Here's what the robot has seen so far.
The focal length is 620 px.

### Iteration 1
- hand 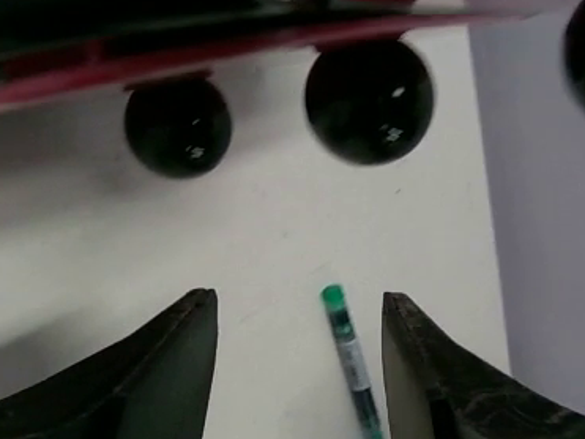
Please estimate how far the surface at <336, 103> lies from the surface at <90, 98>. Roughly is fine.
Roughly 0.09 meters in a straight line.
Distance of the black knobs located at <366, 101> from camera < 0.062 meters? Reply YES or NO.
NO.
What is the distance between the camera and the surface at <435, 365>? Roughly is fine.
Roughly 0.09 meters from the viewpoint.
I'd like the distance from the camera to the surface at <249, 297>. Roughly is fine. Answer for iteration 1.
Maybe 0.26 meters.

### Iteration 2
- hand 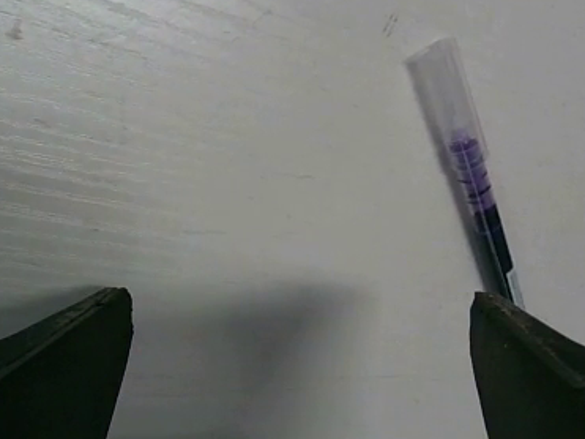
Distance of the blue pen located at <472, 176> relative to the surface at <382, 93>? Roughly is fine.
About 0.04 meters.
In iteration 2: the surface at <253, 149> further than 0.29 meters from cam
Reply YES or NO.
NO.

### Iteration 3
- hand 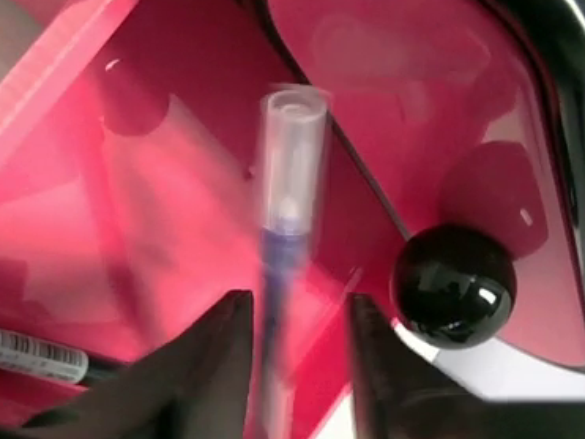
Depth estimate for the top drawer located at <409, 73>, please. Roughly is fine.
0.10 meters.

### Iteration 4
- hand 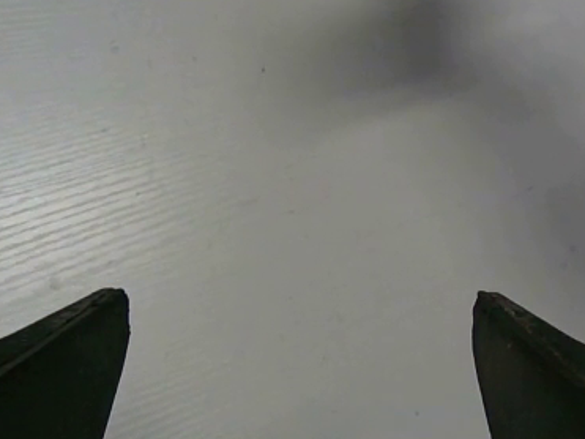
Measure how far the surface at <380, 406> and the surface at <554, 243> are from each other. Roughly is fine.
Best guess: 0.17 meters.
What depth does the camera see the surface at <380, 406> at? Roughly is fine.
Roughly 0.33 meters from the viewpoint.
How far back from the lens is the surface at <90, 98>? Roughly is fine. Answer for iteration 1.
0.19 meters from the camera.

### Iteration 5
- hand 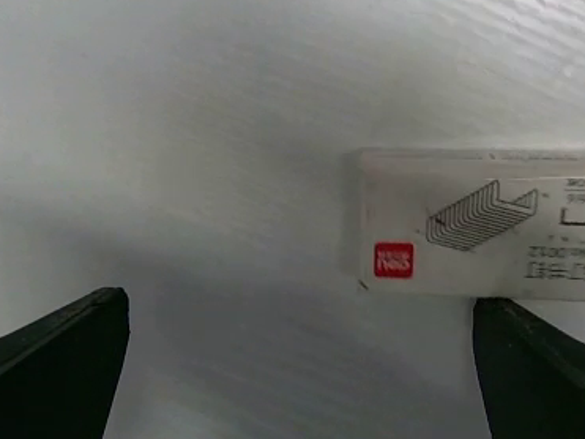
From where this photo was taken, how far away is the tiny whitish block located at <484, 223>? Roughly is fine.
I'd estimate 0.13 meters.
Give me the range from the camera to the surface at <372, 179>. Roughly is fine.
I'd say 0.14 meters.
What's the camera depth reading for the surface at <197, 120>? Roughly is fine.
Its depth is about 0.15 meters.

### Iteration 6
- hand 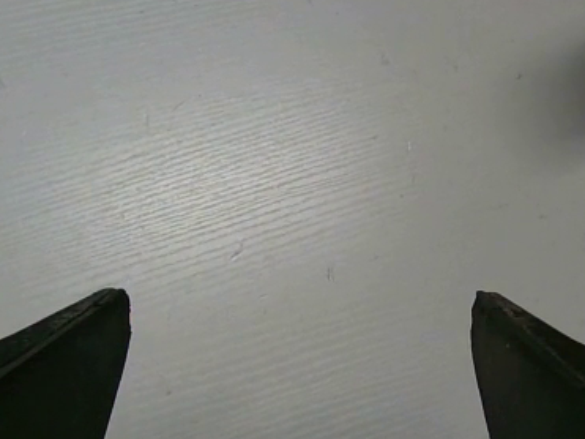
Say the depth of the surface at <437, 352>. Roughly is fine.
It's about 0.32 meters away.
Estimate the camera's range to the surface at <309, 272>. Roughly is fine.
Somewhere near 0.32 meters.
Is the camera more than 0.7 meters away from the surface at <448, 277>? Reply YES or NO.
NO.
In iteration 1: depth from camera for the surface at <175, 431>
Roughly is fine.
Close to 0.11 meters.
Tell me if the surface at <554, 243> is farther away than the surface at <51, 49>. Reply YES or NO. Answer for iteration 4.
YES.
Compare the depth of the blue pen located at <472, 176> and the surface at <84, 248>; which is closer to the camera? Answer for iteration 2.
the surface at <84, 248>
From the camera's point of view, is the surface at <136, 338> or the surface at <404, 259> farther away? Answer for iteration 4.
The surface at <404, 259> is more distant.
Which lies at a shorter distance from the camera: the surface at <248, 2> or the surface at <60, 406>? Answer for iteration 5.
The surface at <60, 406> is closest.
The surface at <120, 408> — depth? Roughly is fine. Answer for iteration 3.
The depth is 0.08 meters.
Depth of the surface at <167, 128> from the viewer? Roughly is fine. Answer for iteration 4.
The depth is 0.32 meters.
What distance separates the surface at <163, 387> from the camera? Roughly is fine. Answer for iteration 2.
Approximately 0.17 meters.
